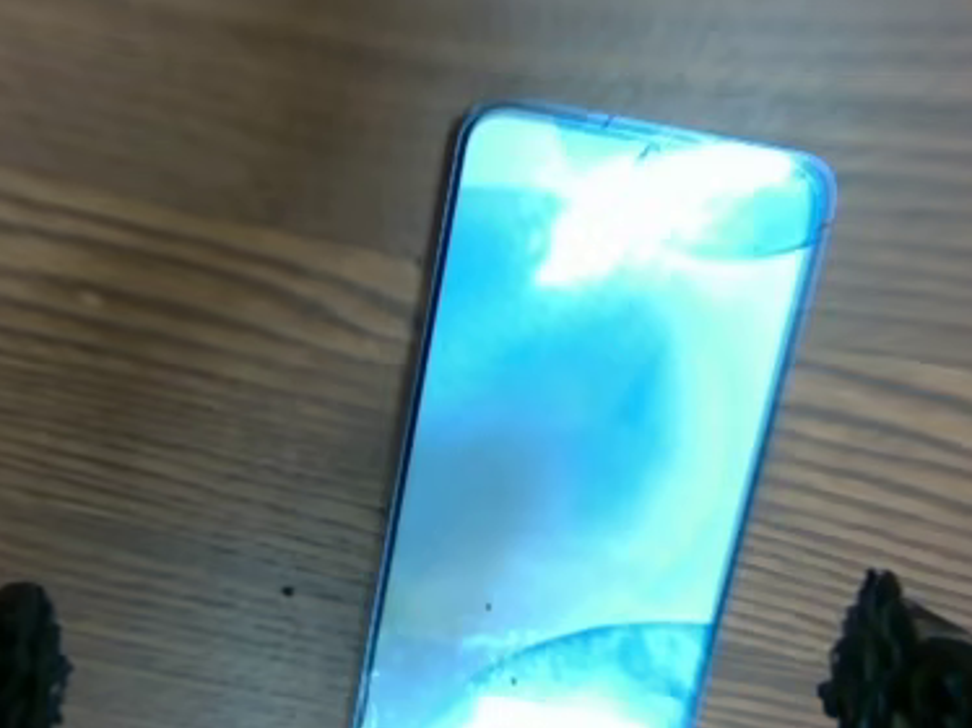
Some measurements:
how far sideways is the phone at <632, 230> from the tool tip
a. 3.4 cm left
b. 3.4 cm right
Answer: b
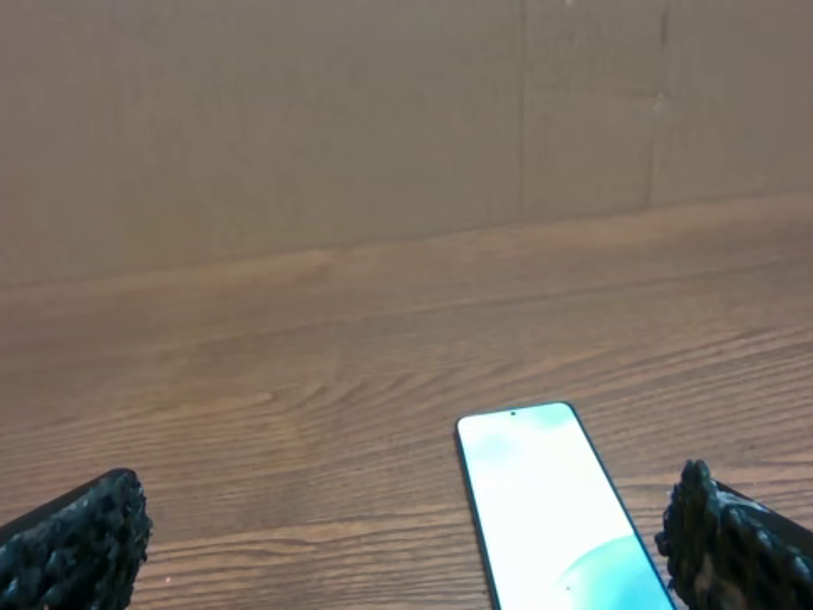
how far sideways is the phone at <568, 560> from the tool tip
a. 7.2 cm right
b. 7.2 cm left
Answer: a
